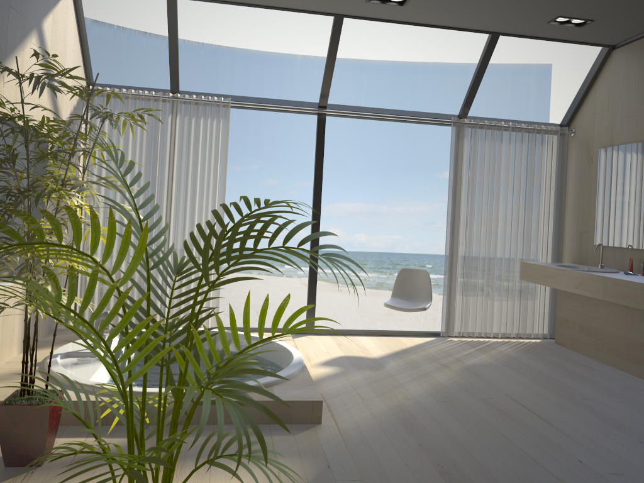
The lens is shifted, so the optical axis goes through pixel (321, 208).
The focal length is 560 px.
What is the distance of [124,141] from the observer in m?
4.82

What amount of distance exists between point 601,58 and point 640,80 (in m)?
0.54

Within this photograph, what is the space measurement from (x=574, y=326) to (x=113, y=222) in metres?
4.86

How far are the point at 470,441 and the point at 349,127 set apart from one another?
1321cm

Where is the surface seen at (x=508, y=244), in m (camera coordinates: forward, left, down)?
(5.36, -1.80, 0.35)

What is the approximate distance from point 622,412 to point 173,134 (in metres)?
3.95

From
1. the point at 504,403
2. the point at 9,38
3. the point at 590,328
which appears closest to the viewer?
the point at 9,38

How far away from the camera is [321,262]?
15.5 m

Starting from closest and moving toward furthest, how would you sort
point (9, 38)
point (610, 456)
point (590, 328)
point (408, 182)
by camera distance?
point (610, 456) → point (9, 38) → point (590, 328) → point (408, 182)

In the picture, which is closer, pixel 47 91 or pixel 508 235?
pixel 47 91

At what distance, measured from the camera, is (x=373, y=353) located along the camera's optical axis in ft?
15.0

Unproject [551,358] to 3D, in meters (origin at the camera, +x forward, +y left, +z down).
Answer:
(4.73, -1.95, 1.28)

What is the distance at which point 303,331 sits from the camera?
133 cm

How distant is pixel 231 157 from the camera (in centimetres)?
1514

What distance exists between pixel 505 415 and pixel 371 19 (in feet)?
10.3

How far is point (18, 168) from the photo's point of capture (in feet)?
11.5

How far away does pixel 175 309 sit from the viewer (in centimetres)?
488

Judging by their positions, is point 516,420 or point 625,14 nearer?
point 516,420

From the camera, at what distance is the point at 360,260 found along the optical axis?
15565mm

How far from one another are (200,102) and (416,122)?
6.62 feet

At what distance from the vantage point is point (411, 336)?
17.4 feet

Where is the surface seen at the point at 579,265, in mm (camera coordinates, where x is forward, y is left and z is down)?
(5228, -2418, 535)
